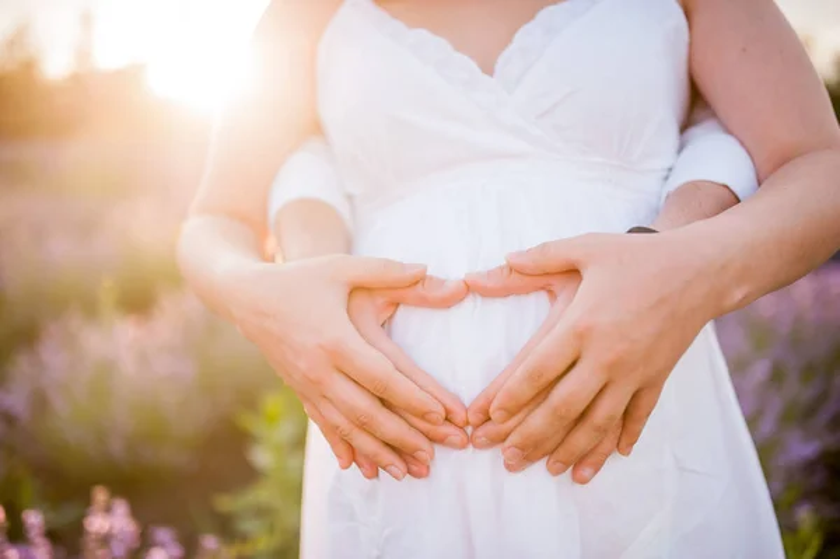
what depth is the shirt cuff seen at [713, 160] at
I need it in centimetres.
84.7 centimetres.

what is distance of the point at [718, 28] to the camera
I need it in centimetres.
86.7 centimetres.

Estimate the distance between the camera and the point at [217, 229]. I need it in centimetres.
94.3 centimetres.

Not the pixel distance, the real one: how far is the point at [266, 205] from the shirt cuff seen at [713, 160]? I need it in centimetres.
41.2 centimetres.

distance camera the point at [748, 156]
I need it in centimetres.
85.9 centimetres.

Estimate the distance between the camera and the point at [266, 205]. I need it in centimetres.
97.5 centimetres.

